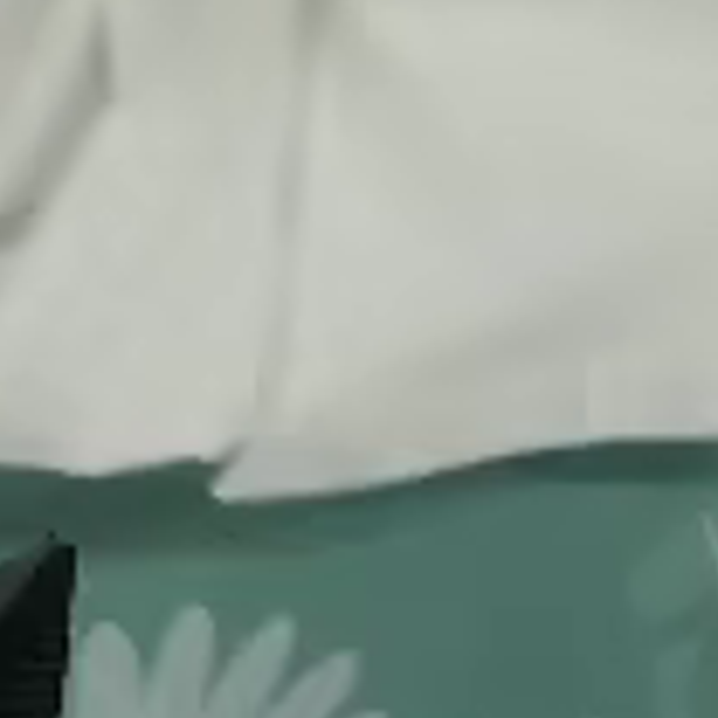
Query: I want to know how far the surface at column 265, row 576 is from the surface at column 155, row 279. Round it.
Result: 7cm
Query: distance camera the surface at column 169, row 107
Round it.
Result: 30cm
Query: how far is the surface at column 396, row 403 from the surface at column 231, row 341 in real life
Round it.
Result: 4cm
